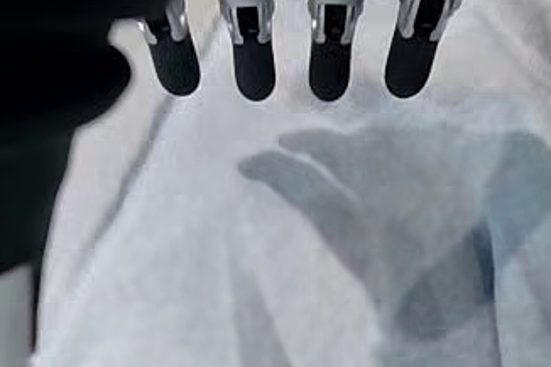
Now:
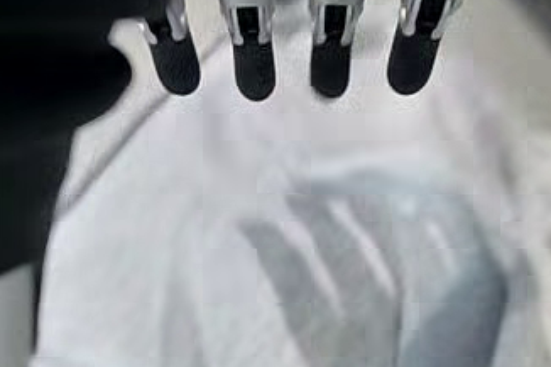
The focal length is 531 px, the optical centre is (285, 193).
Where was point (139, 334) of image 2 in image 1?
[213, 338]
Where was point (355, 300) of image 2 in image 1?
[435, 261]
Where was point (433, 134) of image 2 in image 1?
[490, 57]
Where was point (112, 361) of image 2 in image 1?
out of view
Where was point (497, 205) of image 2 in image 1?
out of view
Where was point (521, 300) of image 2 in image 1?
out of view
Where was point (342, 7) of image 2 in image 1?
on the gripper
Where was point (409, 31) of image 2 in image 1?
on the gripper
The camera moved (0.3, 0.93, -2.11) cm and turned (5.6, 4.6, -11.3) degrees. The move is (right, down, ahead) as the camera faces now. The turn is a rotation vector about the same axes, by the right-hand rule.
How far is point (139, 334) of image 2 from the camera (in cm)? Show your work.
In image 1: (213, 338)
Lens distortion: small
With the camera's turn undone = (213, 338) rotated by (-5.6, -4.6, 11.3) degrees = (132, 376)
Disparity in y = 376 - 334 = 42 px
Pixels from centre = 376 - 193 = 183 px
Depth = (focal length × move down - pixels from centre × move ahead) / disparity = (531 × 0.93 - 183 × (-2.11)) / 42 = (493.83 - (-386.13)) / 42 = 879.96 / 42 = 21.0 cm
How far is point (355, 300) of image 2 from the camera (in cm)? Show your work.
In image 1: (435, 261)
Lens distortion: small
With the camera's turn undone = (435, 261) rotated by (-5.6, -4.6, 11.3) degrees = (371, 337)
Disparity in y = 337 - 300 = 37 px
Pixels from centre = 337 - 193 = 144 px
Depth = (focal length × move down - pixels from centre × move ahead) / disparity = (531 × 0.93 - 144 × (-2.11)) / 37 = (493.83 - (-303.84)) / 37 = 797.67 / 37 = 21.6 cm
